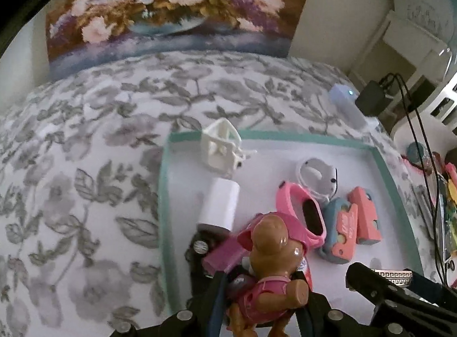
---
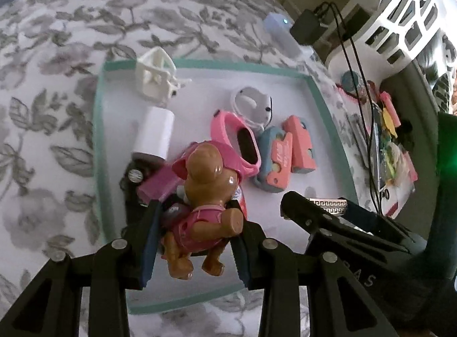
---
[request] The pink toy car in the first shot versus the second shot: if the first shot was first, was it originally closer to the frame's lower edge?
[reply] yes
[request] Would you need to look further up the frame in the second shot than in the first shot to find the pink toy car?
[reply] yes
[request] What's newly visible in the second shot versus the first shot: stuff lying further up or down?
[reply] down
